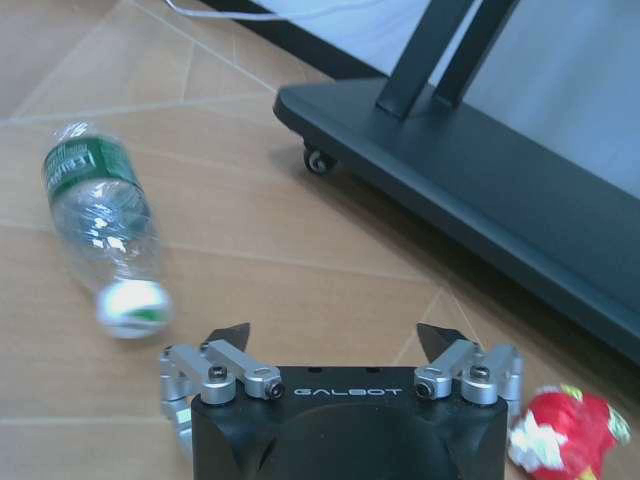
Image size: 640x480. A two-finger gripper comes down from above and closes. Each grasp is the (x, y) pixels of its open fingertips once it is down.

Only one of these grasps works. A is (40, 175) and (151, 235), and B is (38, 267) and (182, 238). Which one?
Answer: B

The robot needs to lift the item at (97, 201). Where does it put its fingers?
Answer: [[29, 225], [159, 212]]

